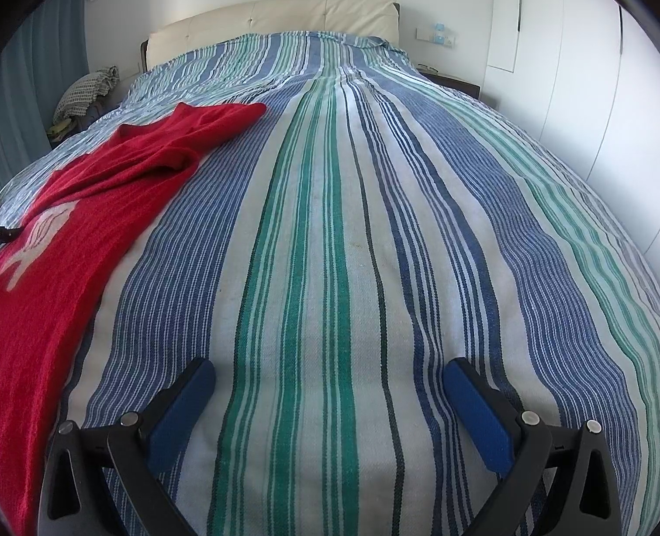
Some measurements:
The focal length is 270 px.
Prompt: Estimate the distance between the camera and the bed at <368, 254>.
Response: approximately 12.2 cm

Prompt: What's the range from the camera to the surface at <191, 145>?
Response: approximately 18.8 cm

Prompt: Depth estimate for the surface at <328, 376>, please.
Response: approximately 8.4 cm

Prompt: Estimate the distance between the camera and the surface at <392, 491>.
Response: approximately 5.7 cm

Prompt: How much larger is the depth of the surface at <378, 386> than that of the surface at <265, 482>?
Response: approximately 2.2 cm

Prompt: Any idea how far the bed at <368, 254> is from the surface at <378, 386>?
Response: approximately 6.0 cm

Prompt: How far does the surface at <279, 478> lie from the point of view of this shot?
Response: approximately 6.1 cm

